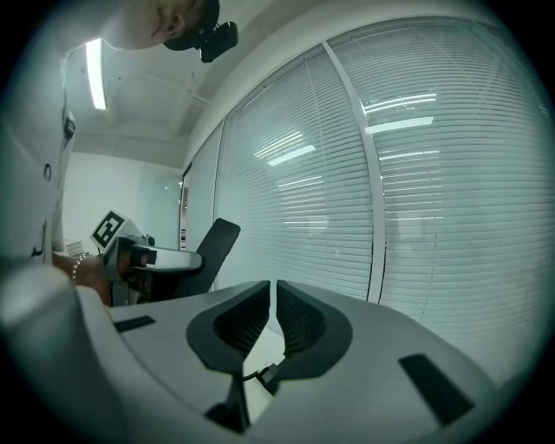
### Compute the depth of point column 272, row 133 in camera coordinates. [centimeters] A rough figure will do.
62 centimeters, roughly.

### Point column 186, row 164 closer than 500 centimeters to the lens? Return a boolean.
True

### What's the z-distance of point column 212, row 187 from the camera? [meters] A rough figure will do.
I'd estimate 1.03 meters.

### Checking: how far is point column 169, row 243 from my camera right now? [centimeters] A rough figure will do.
Roughly 214 centimeters from the viewpoint.

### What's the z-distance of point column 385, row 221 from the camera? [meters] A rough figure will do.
About 0.28 meters.

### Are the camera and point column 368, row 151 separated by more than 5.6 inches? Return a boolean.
True

